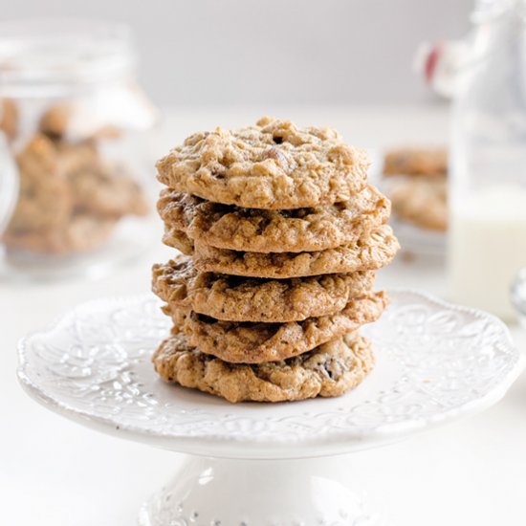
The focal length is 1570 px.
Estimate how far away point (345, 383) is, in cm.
55.3
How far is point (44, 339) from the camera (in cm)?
59.9
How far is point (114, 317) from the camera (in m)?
0.63
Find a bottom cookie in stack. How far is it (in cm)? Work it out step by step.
Location: (269, 375)
Edge pixels: (158, 371), (372, 367)
Span in pixels = √((372 - 158)² + (371 - 367)²) = 214 px
Physical span ≈ 7.5 cm
Distance = focal length × physical span / span in pixels = 1570 × 7.5 / 214 = 55.0 cm
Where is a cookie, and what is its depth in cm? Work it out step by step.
Location: (273, 222)
Edge pixels: (165, 222), (385, 222)
Span in pixels = 385 - 165 = 220 px
Physical span ≈ 7.5 cm
Distance = focal length × physical span / span in pixels = 1570 × 7.5 / 220 = 53.5 cm
